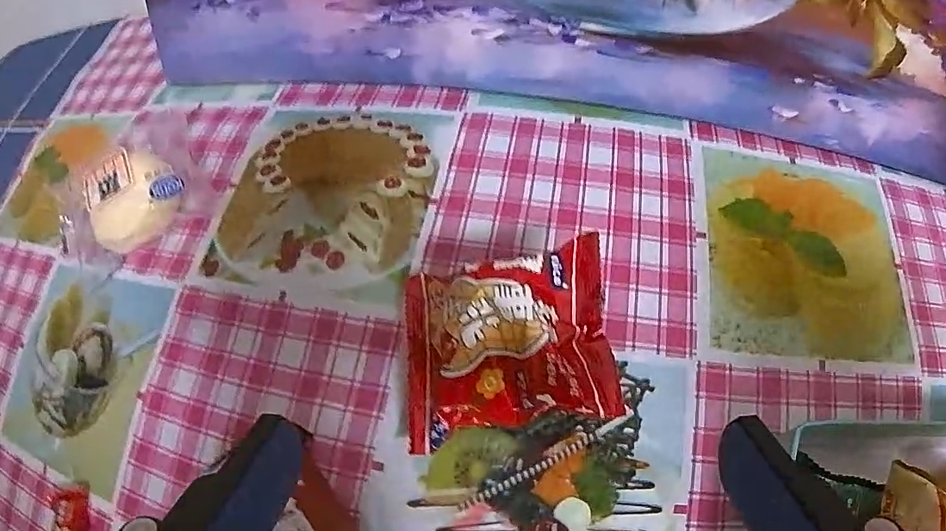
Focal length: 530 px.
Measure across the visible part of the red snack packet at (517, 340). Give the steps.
Actual size ≈ 7.3 cm
Edge pixels: (410, 361), (600, 325)
Size in the image = √((600 - 410)² + (361 - 325)²) = 193 px
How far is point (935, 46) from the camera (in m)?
0.20
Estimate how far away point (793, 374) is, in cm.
20.4
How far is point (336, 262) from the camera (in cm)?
23.9
